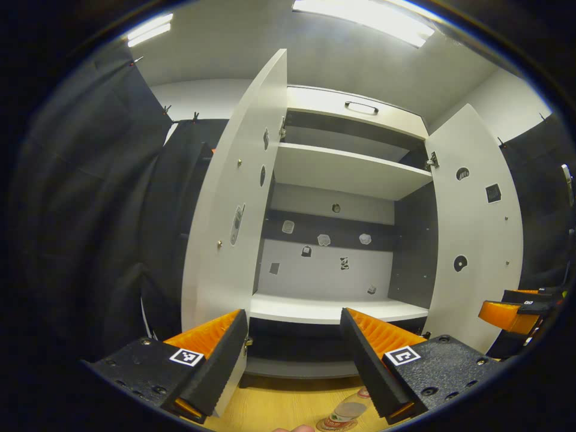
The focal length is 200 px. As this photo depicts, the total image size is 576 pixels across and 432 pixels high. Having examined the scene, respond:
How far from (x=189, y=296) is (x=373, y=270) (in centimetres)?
65.9

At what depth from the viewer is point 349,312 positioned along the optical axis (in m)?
0.13

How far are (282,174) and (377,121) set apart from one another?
0.37 meters

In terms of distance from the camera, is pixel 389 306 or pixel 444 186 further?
pixel 389 306

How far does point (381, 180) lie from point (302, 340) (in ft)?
2.22

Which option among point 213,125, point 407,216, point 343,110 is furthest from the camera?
point 213,125

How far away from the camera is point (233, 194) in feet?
0.64

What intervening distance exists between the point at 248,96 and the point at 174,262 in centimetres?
85.3

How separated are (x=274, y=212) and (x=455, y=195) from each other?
0.58 meters

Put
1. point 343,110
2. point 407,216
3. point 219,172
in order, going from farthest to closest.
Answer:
point 407,216
point 343,110
point 219,172

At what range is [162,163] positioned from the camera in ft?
2.67

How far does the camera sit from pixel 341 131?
21.94 inches

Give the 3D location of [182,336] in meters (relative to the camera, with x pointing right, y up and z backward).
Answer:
(-0.069, -0.087, -0.085)

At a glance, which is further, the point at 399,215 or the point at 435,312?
the point at 399,215

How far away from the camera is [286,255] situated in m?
0.64

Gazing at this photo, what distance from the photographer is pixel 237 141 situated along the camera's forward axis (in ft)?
0.58

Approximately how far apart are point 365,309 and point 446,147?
0.58 m

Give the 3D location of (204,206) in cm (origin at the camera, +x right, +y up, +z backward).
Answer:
(-6.8, 0.9, -14.6)

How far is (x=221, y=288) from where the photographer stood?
0.598 ft

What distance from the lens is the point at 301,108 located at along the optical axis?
47.7 centimetres

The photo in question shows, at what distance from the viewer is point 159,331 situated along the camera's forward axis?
0.61 metres

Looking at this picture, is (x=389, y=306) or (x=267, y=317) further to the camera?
(x=389, y=306)

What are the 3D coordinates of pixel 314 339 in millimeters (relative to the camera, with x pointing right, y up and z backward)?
(89, -501, -551)
